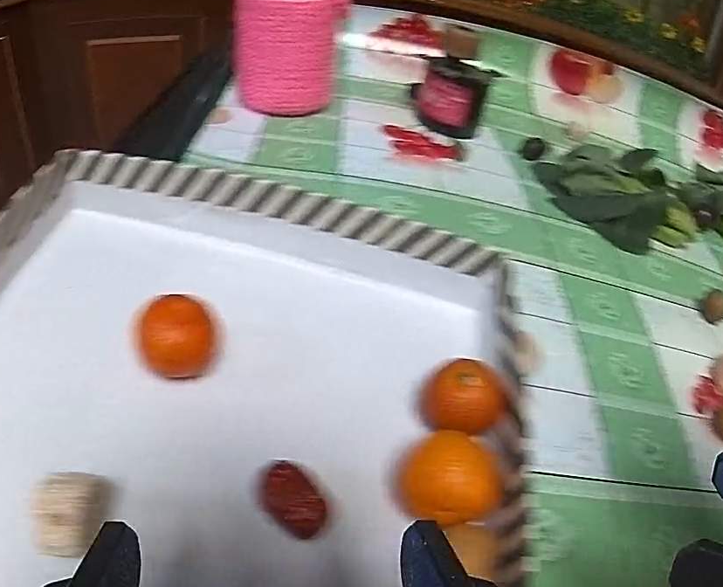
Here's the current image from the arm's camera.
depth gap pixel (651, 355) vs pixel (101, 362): 0.09 m
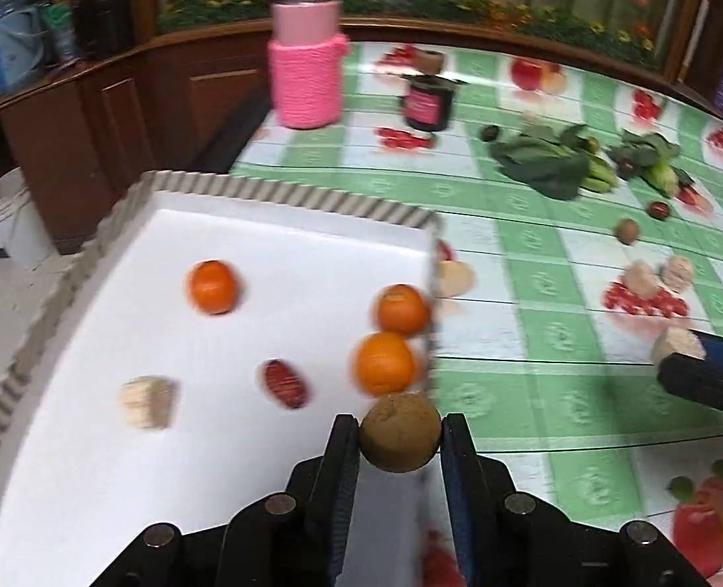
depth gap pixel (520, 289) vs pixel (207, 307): 0.05 m
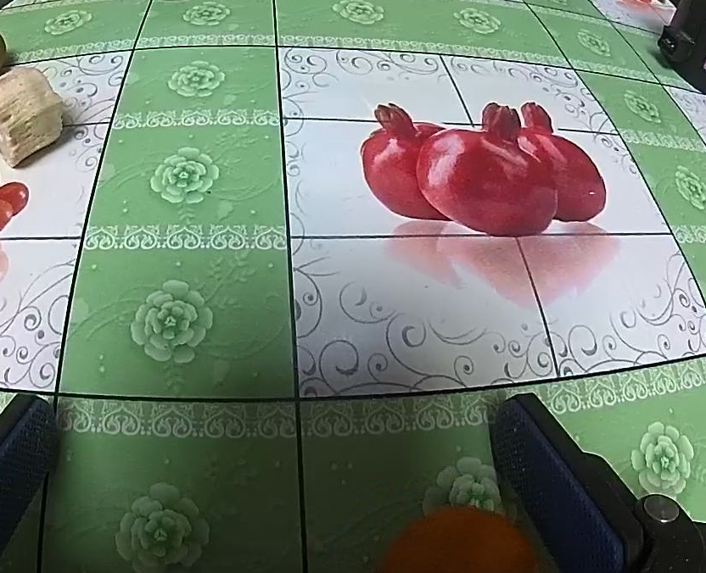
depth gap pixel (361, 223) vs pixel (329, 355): 0.02 m
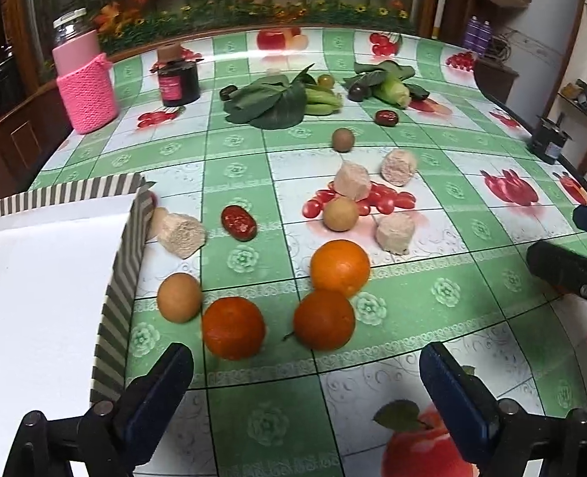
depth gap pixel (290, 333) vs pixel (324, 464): 0.05 m
